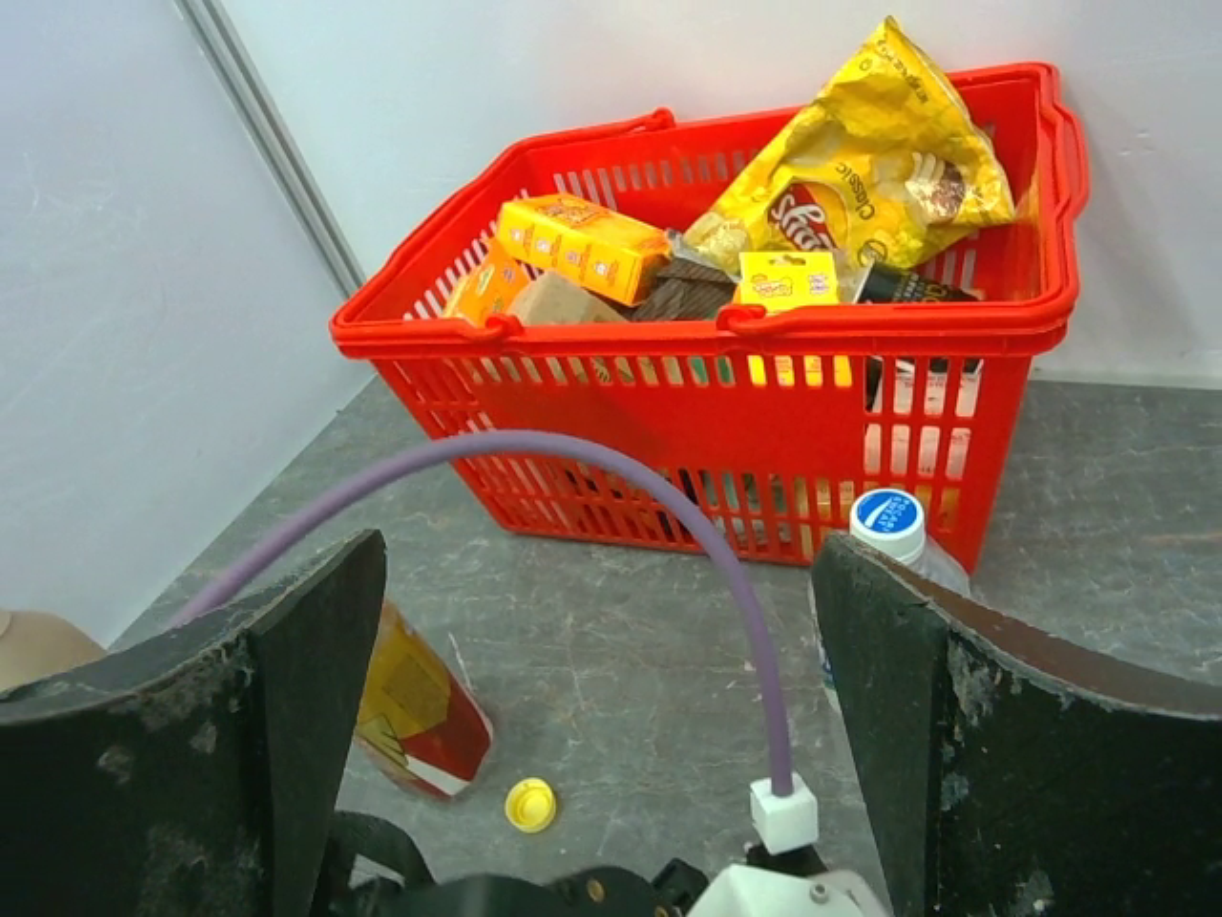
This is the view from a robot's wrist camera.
Check whether the yellow cap at <531, 801> measures more than 7 centimetres from side to side. Answer yes or no.

no

Compare the yellow cap at <531, 801> with the white cap at <888, 516>: which one is closer to the camera?

the white cap

